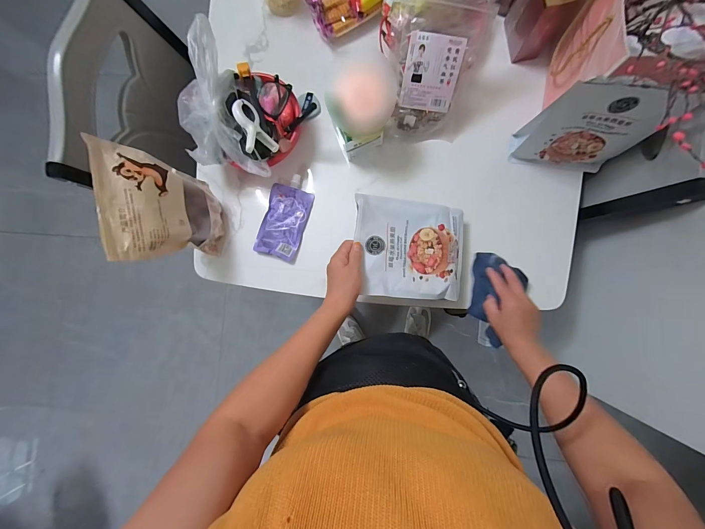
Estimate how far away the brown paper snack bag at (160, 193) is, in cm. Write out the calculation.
Edges: (95, 207), (222, 207)
Actual size ≈ 21.9 cm
Size in the image = 222 − 95 = 127 px
Focal length ≈ 300 px
Depth = focal length × actual size / size in the image = 300 × 21.9 / 127 = 51.7 cm
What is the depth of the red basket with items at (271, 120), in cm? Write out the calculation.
Edges: (232, 72), (316, 115)
Actual size ≈ 17.6 cm
Size in the image = √((316 − 232)² + (115 − 72)²) = 94 px
Depth = focal length × actual size / size in the image = 300 × 17.6 / 94 = 56.2 cm
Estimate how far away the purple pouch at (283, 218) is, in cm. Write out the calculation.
Edges: (294, 187), (273, 257)
Actual size ≈ 14.8 cm
Size in the image = √((294 − 273)² + (257 − 187)²) = 73 px
Depth = focal length × actual size / size in the image = 300 × 14.8 / 73 = 60.8 cm
